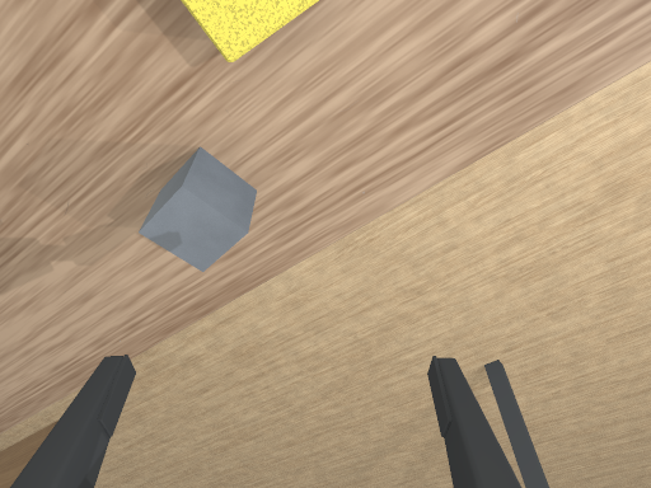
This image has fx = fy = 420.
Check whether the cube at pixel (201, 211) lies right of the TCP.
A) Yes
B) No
B
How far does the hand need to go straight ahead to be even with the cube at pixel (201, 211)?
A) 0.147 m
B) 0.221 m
A
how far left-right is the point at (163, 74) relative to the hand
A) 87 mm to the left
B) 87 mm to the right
A
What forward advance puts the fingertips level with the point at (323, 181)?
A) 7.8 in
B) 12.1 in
A
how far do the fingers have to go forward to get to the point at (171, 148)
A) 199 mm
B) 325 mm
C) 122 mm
A
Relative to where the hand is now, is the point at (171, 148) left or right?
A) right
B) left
B
